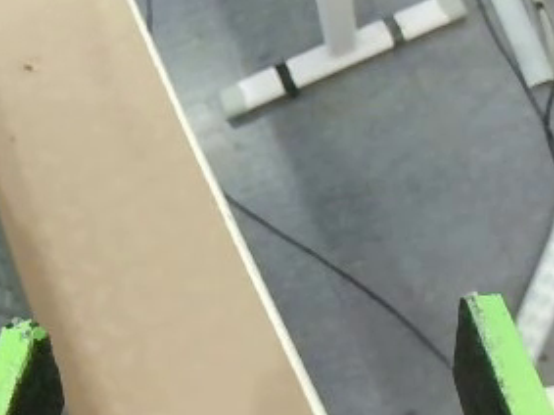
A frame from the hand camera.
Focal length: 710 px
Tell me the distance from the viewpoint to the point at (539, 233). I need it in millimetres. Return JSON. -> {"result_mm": 1217}
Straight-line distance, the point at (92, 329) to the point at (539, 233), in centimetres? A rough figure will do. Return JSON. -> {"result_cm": 103}
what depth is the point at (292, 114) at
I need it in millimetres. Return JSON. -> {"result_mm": 1351}
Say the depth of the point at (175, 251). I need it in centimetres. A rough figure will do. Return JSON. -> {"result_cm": 35}
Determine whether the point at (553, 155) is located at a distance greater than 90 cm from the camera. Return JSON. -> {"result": true}
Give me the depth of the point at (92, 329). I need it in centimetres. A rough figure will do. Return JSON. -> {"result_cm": 35}
